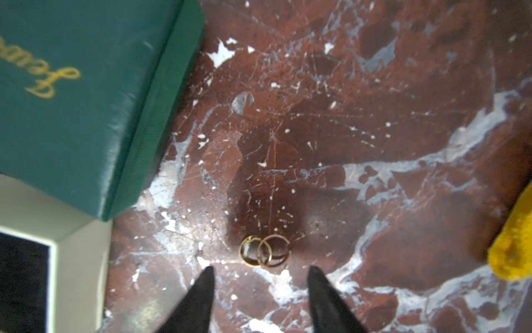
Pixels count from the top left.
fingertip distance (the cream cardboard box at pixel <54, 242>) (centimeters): 9.1
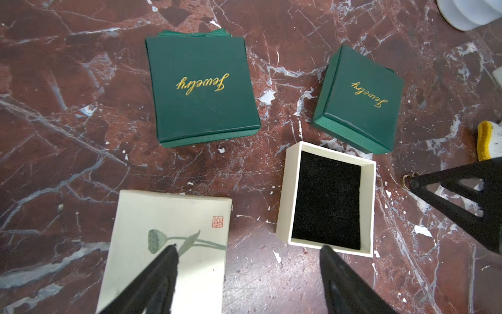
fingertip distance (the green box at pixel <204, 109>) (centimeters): 10.7
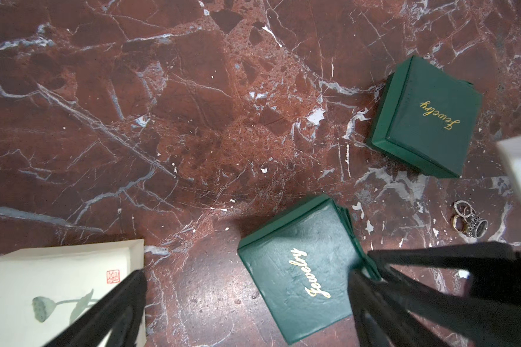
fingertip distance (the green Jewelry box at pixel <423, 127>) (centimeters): 20.6
